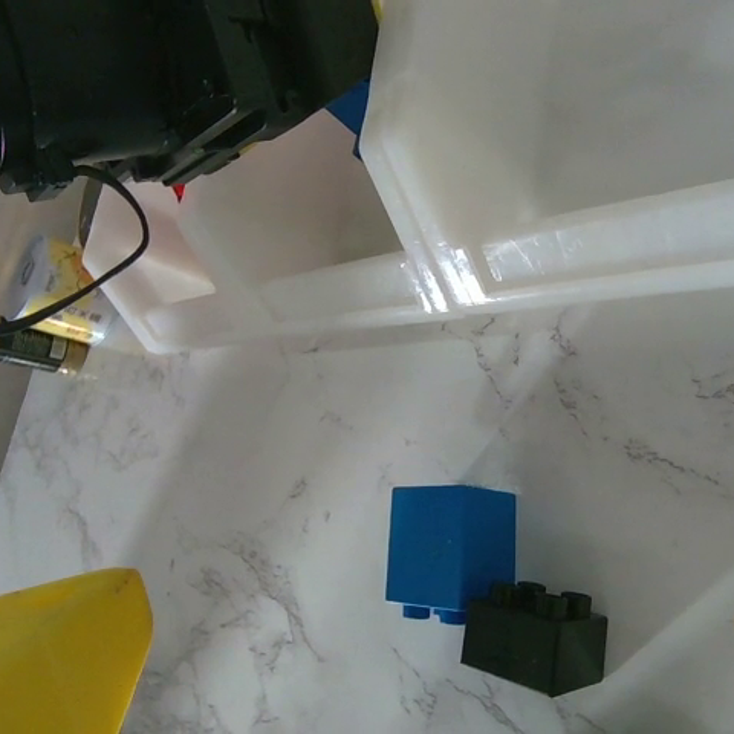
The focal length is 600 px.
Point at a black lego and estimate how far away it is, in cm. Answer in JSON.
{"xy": [534, 636], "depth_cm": 16.5}
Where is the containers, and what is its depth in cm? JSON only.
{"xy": [641, 201], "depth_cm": 16.2}
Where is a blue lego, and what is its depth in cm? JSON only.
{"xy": [450, 548], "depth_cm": 19.0}
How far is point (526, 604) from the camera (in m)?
0.179
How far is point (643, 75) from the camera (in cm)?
22.2
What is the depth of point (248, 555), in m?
0.305
